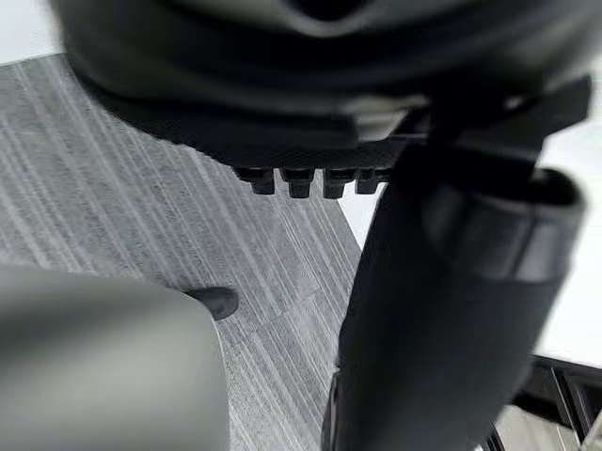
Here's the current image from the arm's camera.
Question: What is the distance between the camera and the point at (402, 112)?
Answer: About 1.9 inches.

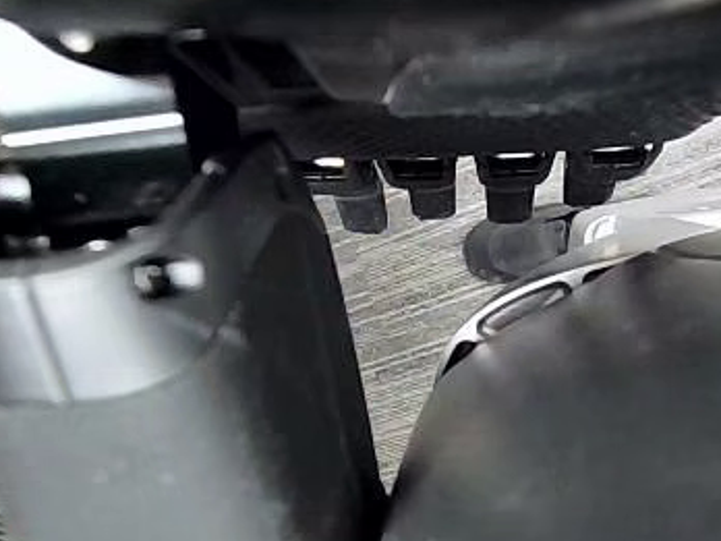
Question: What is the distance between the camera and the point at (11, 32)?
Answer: About 2.2 inches.

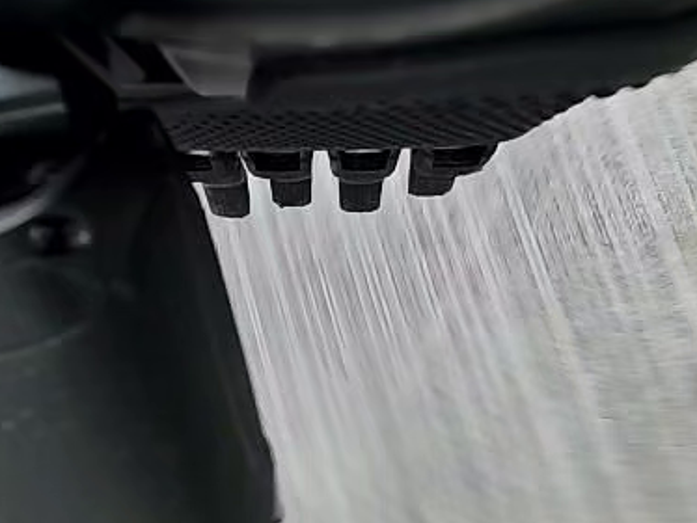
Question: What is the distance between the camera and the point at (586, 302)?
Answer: About 22.9 inches.

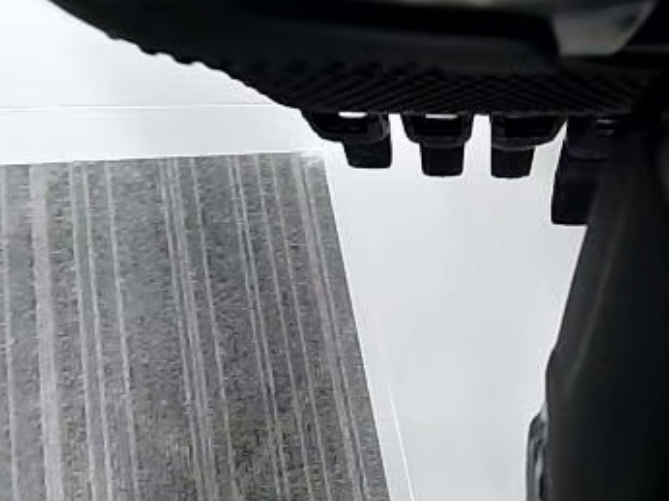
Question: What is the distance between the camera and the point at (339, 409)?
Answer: About 23.8 inches.

